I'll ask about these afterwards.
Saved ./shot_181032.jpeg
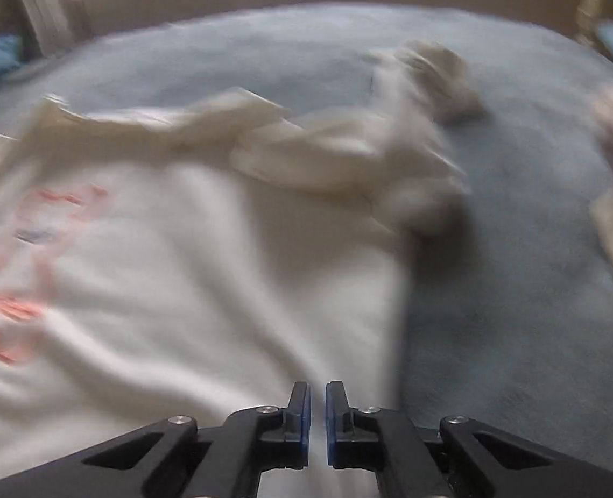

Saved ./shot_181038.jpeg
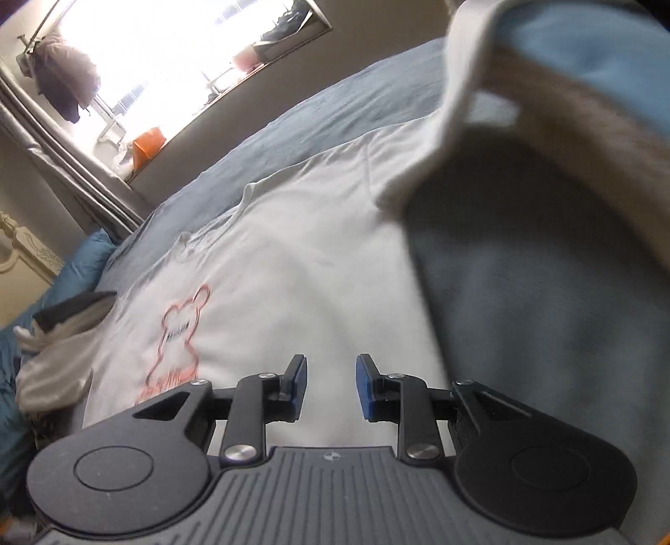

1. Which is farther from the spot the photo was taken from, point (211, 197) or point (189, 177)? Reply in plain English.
Comparing point (189, 177) and point (211, 197), the more distant object is point (189, 177).
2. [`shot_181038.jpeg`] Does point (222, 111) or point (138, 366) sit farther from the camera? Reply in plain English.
When point (222, 111) and point (138, 366) are compared by camera distance, the farther is point (222, 111).
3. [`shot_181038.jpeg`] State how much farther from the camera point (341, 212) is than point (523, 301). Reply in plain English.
Point (341, 212) is farther from the camera than point (523, 301) by 0.13 m.
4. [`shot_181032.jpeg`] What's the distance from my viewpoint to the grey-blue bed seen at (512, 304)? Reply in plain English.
The camera sees the grey-blue bed seen at (512, 304) at a depth of 0.20 m.
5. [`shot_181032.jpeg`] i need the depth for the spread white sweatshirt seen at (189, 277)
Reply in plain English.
Looking through the camera, the spread white sweatshirt seen at (189, 277) is about 0.22 m away.
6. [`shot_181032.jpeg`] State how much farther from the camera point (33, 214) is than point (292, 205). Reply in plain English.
The additional distance from the camera to point (33, 214), beyond point (292, 205), is 0.05 m.
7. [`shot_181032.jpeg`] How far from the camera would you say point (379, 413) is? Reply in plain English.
Point (379, 413) sits 0.09 m from the camera.
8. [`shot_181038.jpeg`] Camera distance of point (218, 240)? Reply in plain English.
The z-distance from the camera to point (218, 240) is 0.43 m.
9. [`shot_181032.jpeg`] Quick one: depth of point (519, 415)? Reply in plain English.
From the lens, point (519, 415) is about 0.15 m away.
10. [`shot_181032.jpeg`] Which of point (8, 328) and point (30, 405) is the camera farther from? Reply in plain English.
Of point (8, 328) and point (30, 405), the more distant from the viewpoint is point (8, 328).
